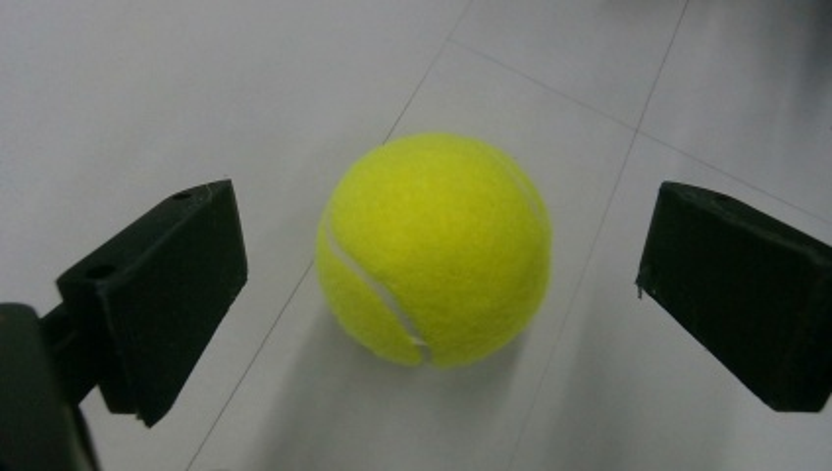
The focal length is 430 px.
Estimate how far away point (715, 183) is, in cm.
18.1
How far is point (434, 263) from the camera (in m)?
0.094
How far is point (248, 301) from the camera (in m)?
0.147
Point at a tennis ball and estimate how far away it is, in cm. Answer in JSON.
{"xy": [434, 230], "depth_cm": 9.4}
